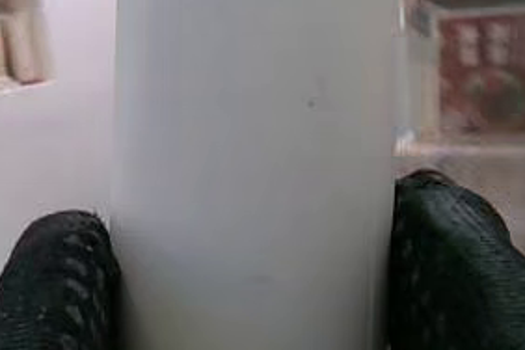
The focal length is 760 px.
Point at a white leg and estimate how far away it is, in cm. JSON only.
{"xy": [257, 140], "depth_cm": 7.7}
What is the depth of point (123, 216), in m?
0.086
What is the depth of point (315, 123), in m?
0.077
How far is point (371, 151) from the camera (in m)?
0.081
